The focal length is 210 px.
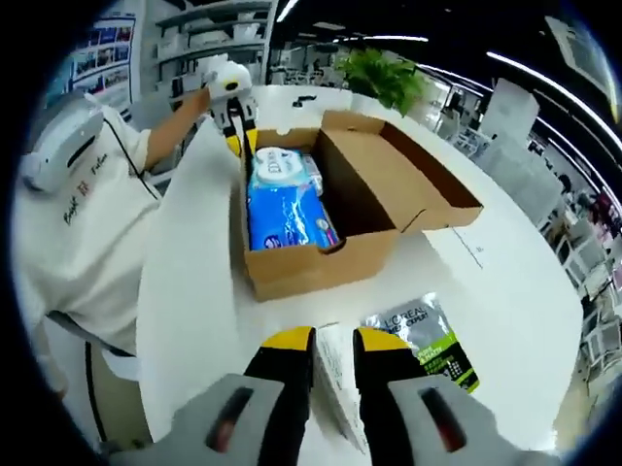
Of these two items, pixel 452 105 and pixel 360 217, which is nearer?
pixel 360 217

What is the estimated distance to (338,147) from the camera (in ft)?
1.036

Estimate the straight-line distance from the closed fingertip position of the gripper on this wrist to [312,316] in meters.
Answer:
0.108

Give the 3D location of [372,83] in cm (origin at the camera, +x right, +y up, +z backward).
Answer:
(15.7, 54.3, -56.5)

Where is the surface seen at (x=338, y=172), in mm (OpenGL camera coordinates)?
(17, 104, -318)

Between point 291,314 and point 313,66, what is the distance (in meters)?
5.642

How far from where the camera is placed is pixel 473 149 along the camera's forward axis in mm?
2493

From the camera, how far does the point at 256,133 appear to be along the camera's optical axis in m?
0.313

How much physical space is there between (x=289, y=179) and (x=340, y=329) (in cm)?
21.8

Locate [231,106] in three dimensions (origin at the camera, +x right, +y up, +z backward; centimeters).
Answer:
(-17.6, 23.9, -28.7)

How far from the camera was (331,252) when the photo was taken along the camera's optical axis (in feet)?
0.623

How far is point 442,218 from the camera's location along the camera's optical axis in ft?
0.688

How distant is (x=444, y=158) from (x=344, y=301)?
2.499 ft

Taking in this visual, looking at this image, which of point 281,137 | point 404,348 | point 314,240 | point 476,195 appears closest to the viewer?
point 404,348

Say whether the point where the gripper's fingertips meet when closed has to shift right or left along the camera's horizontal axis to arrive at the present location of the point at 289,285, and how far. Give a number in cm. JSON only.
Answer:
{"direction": "left", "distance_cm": 5.3}

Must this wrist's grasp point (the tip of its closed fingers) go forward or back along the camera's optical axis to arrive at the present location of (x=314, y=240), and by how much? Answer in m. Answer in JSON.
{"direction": "forward", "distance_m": 0.091}

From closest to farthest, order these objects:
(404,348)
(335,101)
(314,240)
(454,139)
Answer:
(404,348), (314,240), (335,101), (454,139)

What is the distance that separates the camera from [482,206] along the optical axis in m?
0.229

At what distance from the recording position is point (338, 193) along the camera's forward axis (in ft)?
1.064

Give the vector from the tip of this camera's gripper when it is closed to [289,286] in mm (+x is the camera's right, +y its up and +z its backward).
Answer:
(-53, 2, -86)

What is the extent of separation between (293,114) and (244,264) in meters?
0.710

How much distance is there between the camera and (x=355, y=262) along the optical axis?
21.9 cm

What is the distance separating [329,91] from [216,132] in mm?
1165

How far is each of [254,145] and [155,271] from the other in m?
0.265

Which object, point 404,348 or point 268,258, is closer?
point 404,348

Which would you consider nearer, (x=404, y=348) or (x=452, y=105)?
(x=404, y=348)

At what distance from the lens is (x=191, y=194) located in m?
0.333
